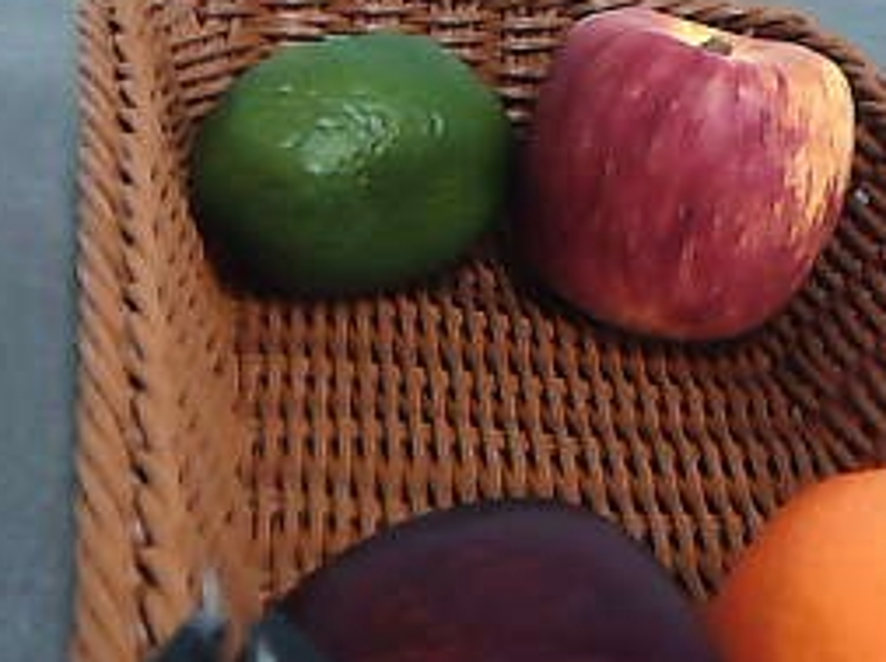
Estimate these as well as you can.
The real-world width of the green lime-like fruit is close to 7.2 centimetres.
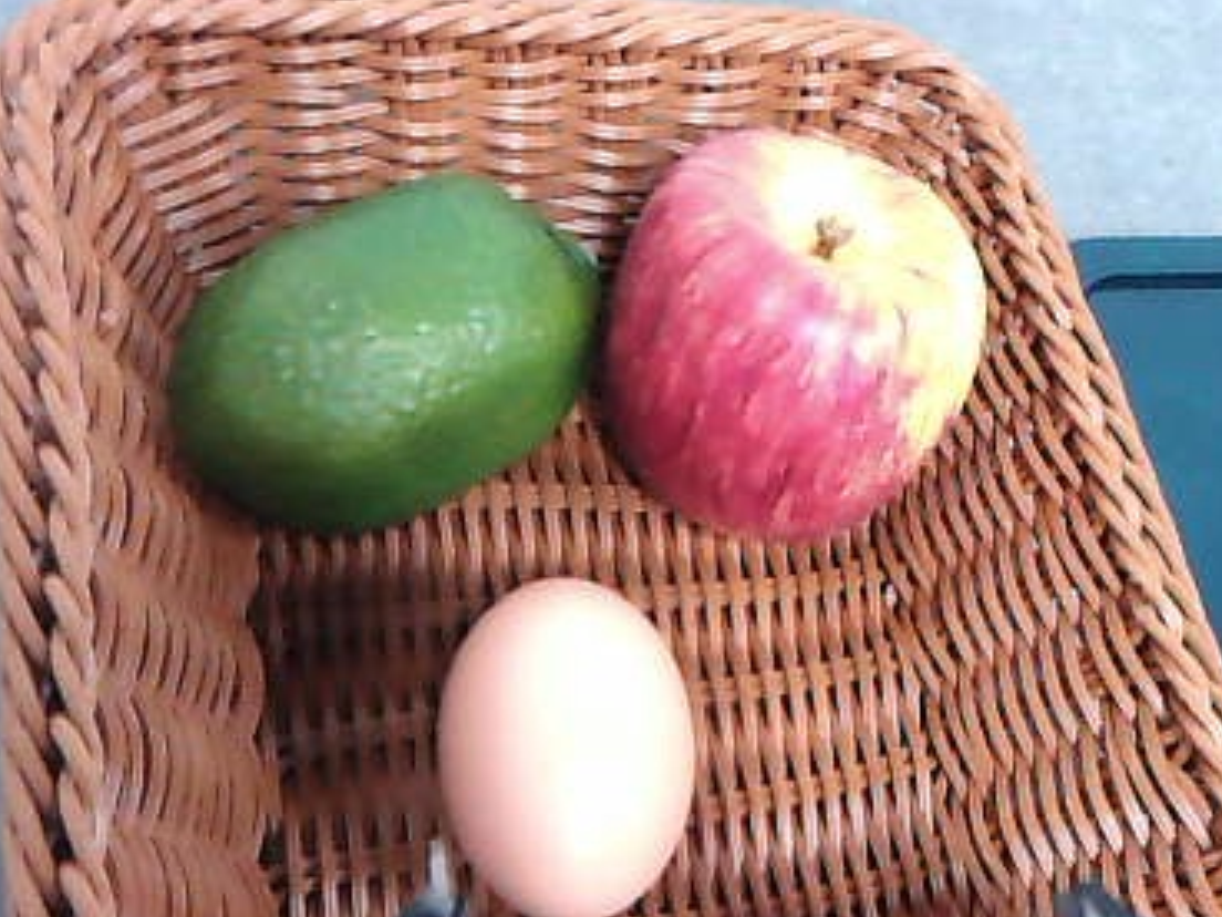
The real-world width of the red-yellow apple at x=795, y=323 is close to 6.7 centimetres.
